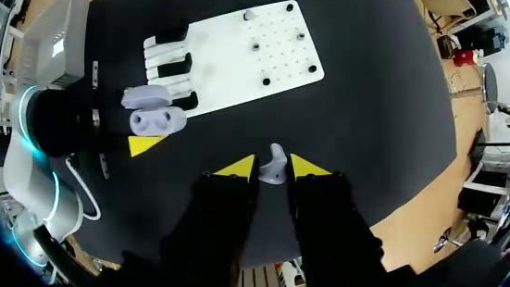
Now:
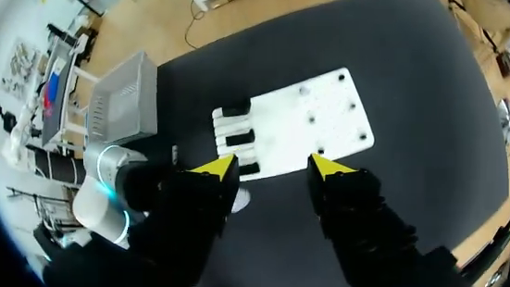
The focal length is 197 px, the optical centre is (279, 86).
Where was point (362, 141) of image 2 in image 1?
[311, 73]
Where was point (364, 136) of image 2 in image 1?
[313, 67]
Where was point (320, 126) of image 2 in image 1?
[265, 54]
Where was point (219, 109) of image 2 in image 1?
[152, 38]
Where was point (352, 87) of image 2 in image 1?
[300, 19]
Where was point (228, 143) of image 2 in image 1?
[160, 75]
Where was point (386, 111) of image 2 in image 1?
[335, 47]
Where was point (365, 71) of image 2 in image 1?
[314, 6]
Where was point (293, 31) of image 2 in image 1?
out of view
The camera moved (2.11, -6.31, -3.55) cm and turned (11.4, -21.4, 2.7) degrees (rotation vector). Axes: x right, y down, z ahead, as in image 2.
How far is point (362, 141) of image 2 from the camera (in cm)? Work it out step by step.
Match in image 1: (311, 73)
Lens distortion: too large to triangulate
Depth by eye ≈ 31.9 cm
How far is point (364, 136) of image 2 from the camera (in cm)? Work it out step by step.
Match in image 1: (313, 67)
Lens distortion: too large to triangulate
Depth by eye ≈ 32.1 cm
